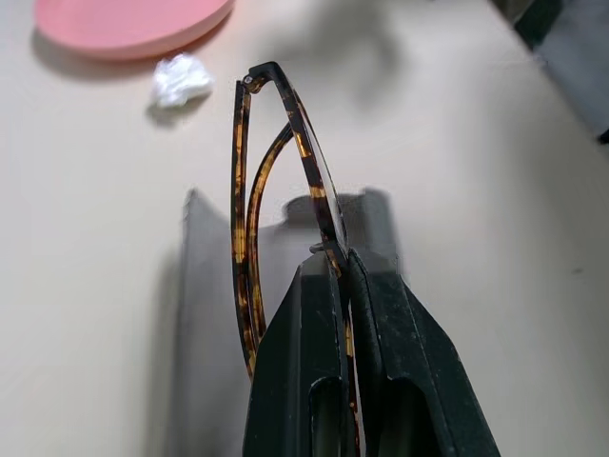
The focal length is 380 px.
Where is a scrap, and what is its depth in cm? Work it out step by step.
Position in the image: (182, 78)
Edges: (153, 92), (206, 69)
Apparent size = √((206 − 153)² + (92 − 69)²) = 58 px
True size ≈ 4.4 cm
Distance from the camera = focal length × true size / apparent size = 380 × 4.4 / 58 = 28.8 cm
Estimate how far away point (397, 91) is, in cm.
27.4
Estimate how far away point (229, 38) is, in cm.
32.5
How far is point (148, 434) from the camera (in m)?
0.172
